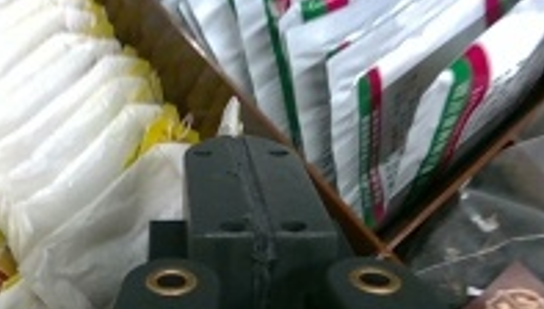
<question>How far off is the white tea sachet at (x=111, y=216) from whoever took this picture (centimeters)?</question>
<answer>14.7 centimeters.</answer>
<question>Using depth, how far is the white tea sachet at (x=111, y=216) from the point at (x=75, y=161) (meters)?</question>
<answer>0.017 meters.</answer>
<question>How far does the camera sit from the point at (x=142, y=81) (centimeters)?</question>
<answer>16.6 centimeters.</answer>
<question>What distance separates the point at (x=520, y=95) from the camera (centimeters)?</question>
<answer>18.1 centimeters.</answer>
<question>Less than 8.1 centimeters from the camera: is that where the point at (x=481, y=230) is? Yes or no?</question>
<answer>No.</answer>
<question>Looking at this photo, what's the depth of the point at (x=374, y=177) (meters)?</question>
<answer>0.167 meters.</answer>
